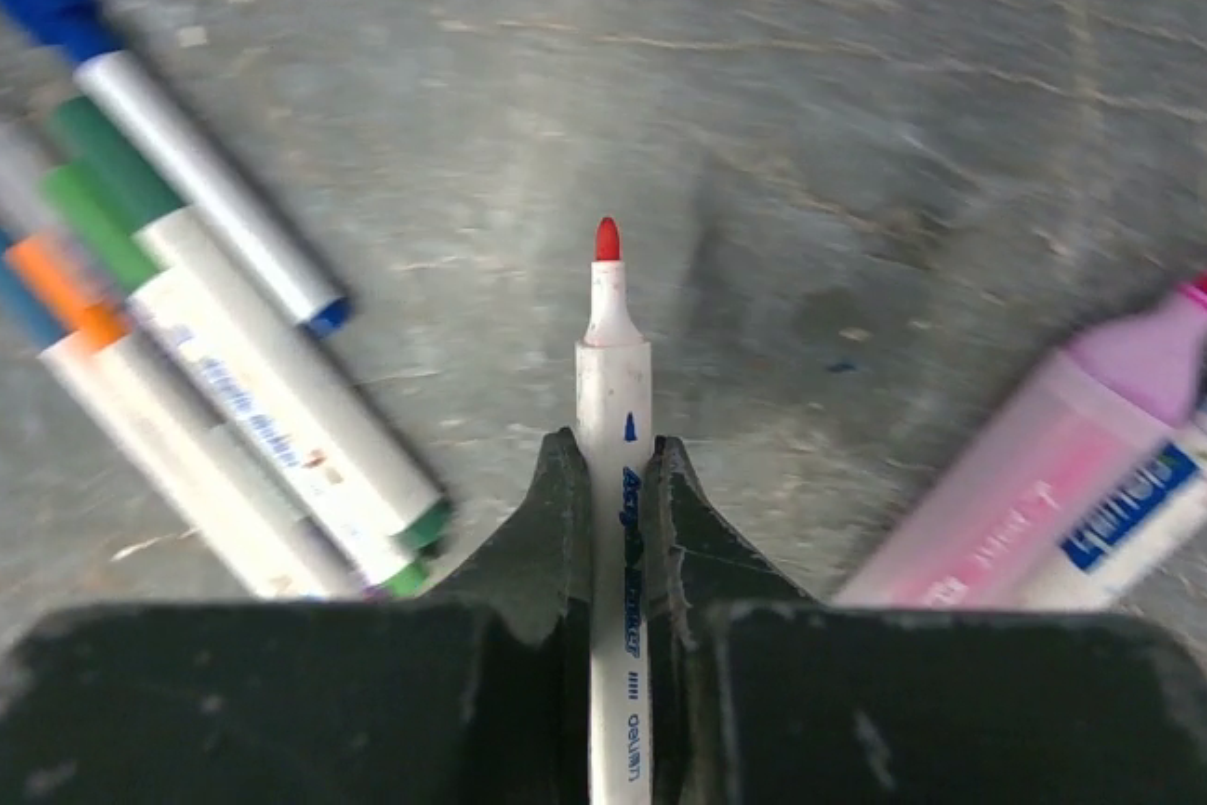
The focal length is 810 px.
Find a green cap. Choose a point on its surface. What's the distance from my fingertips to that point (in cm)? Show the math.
Where the fingertips would meet: pixel (625, 452), depth ≈ 15.0 cm
Green cap: pixel (88, 136), depth ≈ 16.9 cm
Forward = object depth − fingertip depth = 16.9 − 15.0 = 1.9 cm
Right of the fingertips ≈ -11.4 cm
Down from the fingertips ≈ -6.5 cm
Distance = √(forward² + right² + down²) = √(1.9² + (-11.4)² + (-6.5)²) = 13.3 cm
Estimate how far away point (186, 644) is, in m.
0.03
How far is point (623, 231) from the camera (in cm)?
15.8
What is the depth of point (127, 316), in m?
0.19
